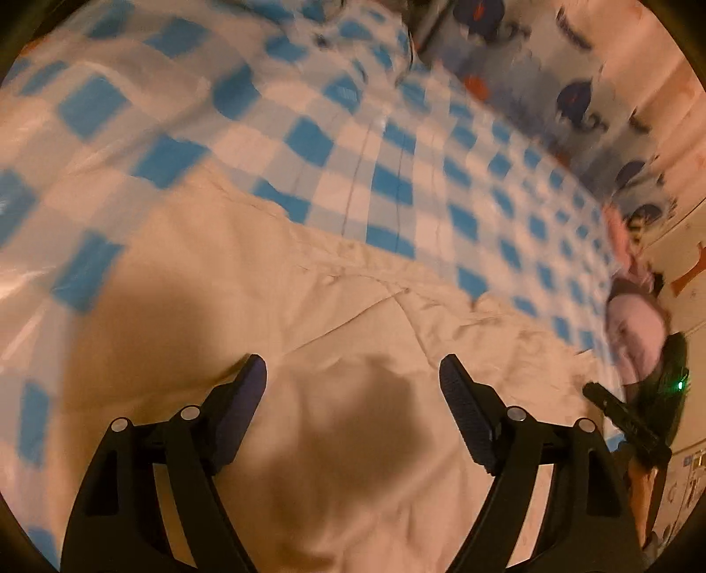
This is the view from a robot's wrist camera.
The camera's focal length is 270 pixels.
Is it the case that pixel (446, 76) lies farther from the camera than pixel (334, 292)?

Yes.

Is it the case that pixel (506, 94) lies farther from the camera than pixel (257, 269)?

Yes.

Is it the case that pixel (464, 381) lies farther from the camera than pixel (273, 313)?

No.

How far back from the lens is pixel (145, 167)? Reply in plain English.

About 16 cm.

